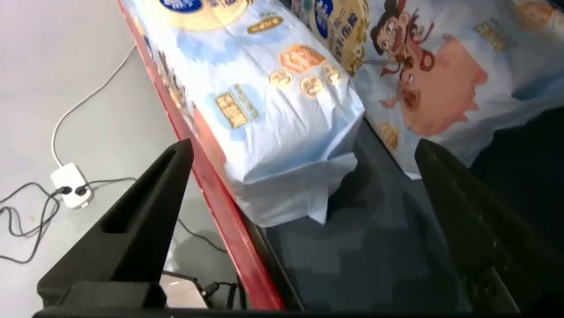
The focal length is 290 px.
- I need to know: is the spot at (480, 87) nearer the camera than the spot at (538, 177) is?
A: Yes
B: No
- A: Yes
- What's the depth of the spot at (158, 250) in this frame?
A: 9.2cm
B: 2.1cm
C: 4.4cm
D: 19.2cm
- A: 9.2cm
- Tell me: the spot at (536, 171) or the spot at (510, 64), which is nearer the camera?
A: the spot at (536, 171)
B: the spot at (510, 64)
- B: the spot at (510, 64)
